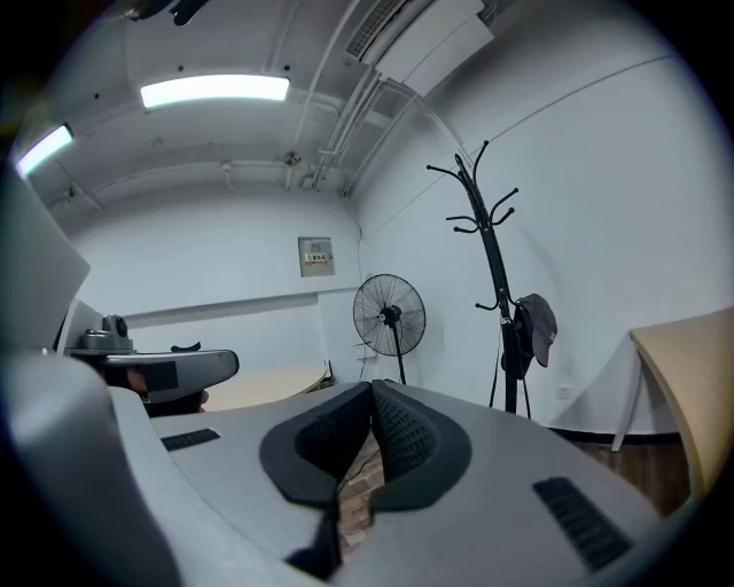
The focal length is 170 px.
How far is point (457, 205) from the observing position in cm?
128.3

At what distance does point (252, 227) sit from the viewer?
194.6 centimetres

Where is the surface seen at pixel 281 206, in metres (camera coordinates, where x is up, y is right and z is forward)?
(1.249, -1.269, 2.170)

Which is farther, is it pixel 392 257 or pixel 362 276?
pixel 362 276

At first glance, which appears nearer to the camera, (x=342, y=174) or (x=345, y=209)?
(x=342, y=174)

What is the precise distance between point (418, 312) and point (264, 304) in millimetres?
1847

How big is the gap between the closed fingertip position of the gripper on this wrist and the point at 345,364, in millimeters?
2420

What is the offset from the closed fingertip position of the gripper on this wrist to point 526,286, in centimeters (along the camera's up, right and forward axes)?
(10.8, 103.4, 80.7)

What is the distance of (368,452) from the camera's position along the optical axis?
1140 mm

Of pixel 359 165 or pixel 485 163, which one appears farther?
pixel 359 165

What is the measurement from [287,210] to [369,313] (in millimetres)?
1888

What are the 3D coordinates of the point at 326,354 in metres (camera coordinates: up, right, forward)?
(-0.817, -0.596, 2.235)

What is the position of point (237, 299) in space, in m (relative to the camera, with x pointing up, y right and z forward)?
(-0.065, -1.562, 1.760)

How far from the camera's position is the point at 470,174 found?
44.28 inches

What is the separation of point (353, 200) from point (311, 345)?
2.406m

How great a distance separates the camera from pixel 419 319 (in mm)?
1577

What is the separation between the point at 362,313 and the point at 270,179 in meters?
2.351

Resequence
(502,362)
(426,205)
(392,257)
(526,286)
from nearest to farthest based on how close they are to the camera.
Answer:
(502,362) < (526,286) < (426,205) < (392,257)

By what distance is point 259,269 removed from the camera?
1936 millimetres

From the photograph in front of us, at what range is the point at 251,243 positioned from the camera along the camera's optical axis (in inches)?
75.62

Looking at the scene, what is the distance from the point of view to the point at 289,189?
225.9cm

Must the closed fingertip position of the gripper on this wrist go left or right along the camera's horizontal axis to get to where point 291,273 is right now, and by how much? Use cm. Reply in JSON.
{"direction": "left", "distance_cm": 101.0}

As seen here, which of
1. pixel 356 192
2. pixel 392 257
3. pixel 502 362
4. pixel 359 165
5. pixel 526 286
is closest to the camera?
pixel 502 362

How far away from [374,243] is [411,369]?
5.684 feet

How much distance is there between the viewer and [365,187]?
2.403 metres

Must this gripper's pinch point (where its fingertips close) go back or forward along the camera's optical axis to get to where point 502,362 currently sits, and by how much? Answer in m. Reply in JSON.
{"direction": "forward", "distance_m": 0.513}

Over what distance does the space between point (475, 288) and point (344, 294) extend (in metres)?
1.711
